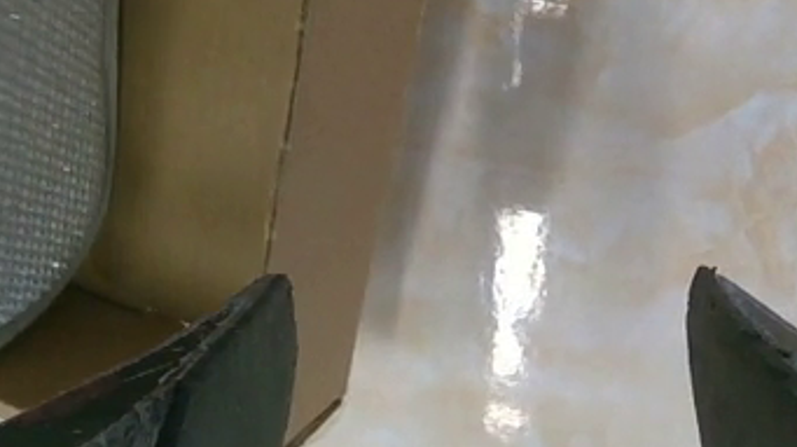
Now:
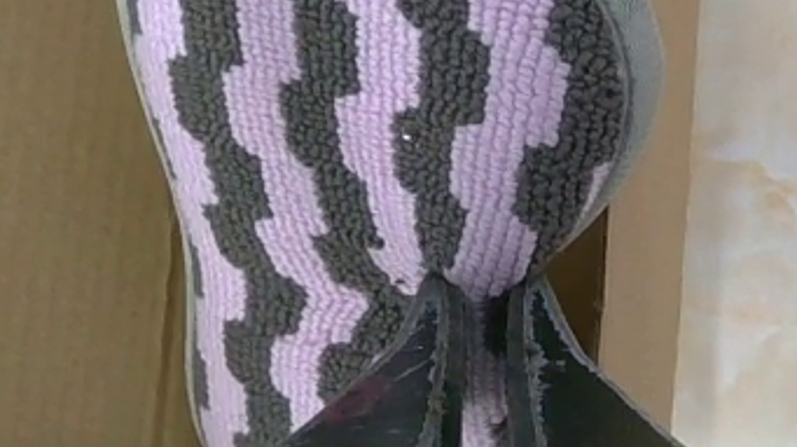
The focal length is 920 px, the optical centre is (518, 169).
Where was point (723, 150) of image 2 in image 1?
out of view
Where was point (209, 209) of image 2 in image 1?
moved
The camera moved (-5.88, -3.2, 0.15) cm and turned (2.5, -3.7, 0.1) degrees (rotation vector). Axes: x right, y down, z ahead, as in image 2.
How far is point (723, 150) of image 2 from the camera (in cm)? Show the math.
Match in image 1: out of view, so can't triangulate
Depth by eye ≈ 23.5 cm
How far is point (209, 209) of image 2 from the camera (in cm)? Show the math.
Match in image 1: it moved, so can't triangulate
Depth by eye ≈ 15.1 cm
